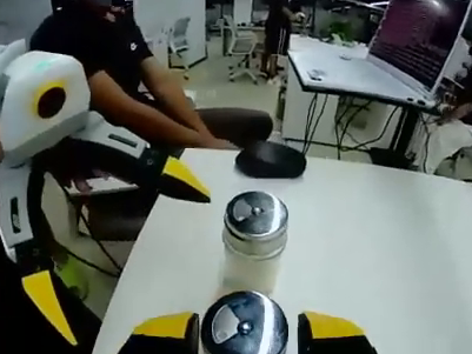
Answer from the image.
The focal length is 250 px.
The estimated distance from the open laptop at x=416, y=40 to the black mouse at x=268, y=160 is 43.8 cm.
The range from the camera to the open laptop is 34.8 cm.
In this image, the depth of the black mouse is roughly 34.4 cm.
